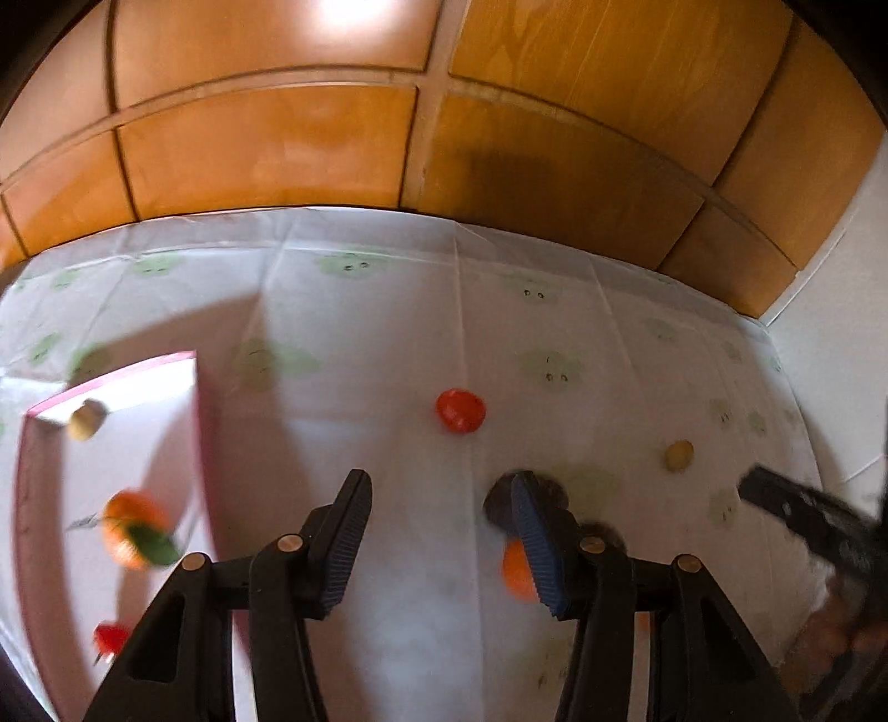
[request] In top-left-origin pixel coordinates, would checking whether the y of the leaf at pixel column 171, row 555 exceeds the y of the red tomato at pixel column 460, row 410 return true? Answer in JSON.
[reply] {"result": "yes"}
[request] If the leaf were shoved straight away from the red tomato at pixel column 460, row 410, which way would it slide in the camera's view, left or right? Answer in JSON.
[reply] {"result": "left"}
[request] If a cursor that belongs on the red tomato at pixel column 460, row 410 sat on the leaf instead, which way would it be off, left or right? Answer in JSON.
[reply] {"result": "left"}
